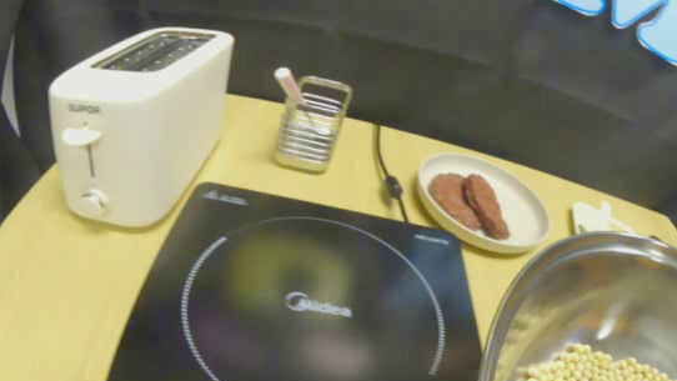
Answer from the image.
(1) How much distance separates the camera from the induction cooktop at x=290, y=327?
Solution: Maybe 12.0 in.
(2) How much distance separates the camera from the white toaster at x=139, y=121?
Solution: Maybe 12.4 in.
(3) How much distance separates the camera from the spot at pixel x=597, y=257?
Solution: Maybe 7.6 in.
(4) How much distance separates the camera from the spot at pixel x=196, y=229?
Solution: Maybe 14.9 in.
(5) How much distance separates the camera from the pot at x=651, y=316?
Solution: Maybe 7.7 in.
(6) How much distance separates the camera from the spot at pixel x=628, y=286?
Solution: Maybe 7.8 in.
